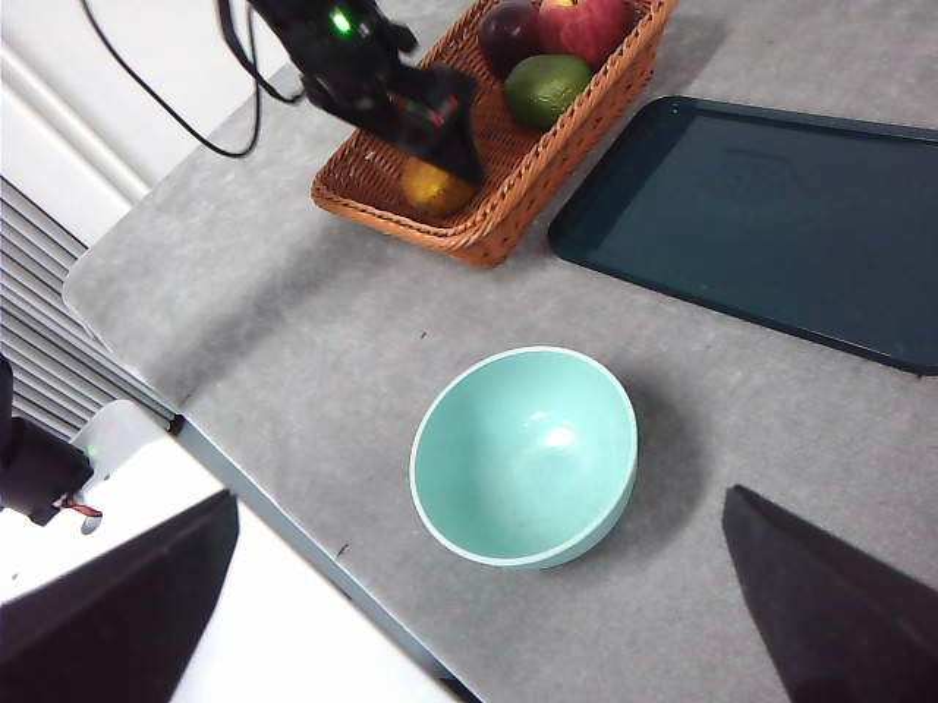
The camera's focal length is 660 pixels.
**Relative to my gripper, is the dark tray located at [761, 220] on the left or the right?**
right

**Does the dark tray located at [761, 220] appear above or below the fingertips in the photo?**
above

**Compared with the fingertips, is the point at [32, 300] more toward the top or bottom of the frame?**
top

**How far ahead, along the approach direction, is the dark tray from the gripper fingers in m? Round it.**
0.31

